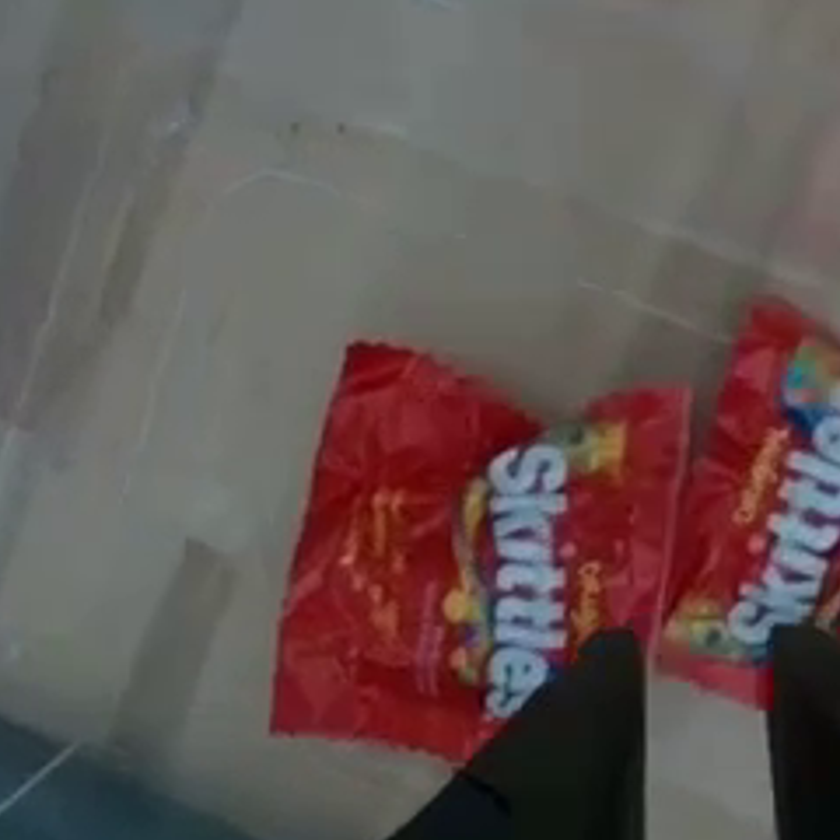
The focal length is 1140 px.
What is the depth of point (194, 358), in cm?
22.6
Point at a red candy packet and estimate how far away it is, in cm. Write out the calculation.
Position in the image: (488, 519)
Endpoints: (301, 533), (661, 589)
Span in the image = √((661 − 301)² + (589 − 533)²) = 364 px
Real span ≈ 6.9 cm
Depth = focal length × real span ÷ span in the image = 1140 × 6.9 ÷ 364 = 21.6 cm
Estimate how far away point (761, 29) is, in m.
0.207
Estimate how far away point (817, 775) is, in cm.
8.6
